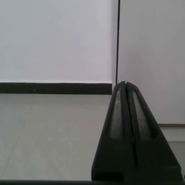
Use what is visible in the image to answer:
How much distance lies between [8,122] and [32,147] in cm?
15.1

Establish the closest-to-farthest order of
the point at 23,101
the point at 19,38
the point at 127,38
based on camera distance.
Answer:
1. the point at 127,38
2. the point at 19,38
3. the point at 23,101

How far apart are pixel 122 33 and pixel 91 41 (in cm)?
28.3

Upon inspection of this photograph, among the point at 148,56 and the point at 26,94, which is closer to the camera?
the point at 148,56

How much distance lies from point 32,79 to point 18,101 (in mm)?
112

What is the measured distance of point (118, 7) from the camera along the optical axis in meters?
0.258

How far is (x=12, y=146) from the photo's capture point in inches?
23.39

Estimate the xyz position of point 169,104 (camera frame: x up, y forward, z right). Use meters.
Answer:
(-0.030, 0.404, 0.193)

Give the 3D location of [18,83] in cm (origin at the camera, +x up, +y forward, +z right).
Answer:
(3.5, 70.0, -28.8)

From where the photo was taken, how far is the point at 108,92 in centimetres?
68.5

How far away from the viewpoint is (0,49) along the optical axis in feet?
2.015

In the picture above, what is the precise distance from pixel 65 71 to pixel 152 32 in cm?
42.1

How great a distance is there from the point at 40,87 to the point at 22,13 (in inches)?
10.90

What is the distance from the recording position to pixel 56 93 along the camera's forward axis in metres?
0.711

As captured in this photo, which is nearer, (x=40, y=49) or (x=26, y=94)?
(x=40, y=49)

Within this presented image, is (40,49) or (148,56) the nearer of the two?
(148,56)

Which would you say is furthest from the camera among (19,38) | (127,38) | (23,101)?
(23,101)

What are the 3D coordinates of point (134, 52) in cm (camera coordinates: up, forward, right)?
(7.5, 30.7, 7.8)

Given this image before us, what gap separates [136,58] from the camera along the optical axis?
317 millimetres

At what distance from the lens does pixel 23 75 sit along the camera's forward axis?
0.682m

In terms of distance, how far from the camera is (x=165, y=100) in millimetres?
396

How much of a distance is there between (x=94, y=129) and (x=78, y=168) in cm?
13.9

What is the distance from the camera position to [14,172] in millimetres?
535
